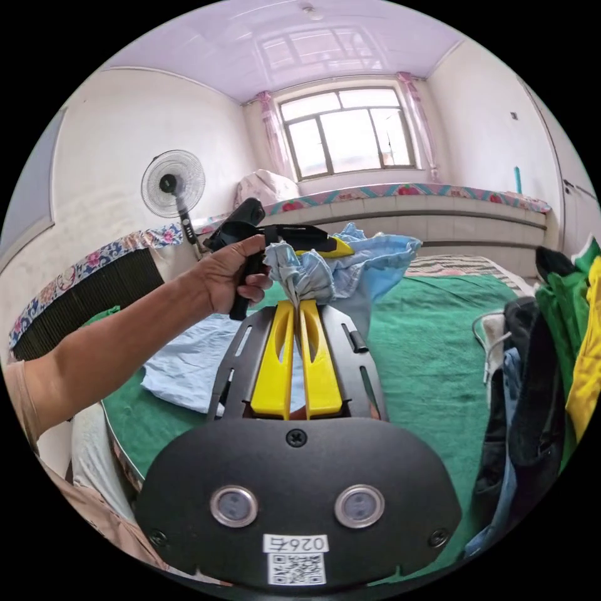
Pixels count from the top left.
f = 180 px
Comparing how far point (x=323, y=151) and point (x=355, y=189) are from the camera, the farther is point (x=323, y=151).
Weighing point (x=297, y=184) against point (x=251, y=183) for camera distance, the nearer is point (x=251, y=183).
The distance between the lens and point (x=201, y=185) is 1.4 m.
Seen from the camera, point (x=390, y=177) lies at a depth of 3.3 m.
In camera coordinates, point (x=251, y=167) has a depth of 3.3 m.
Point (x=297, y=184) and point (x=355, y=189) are 3.1 m apart.
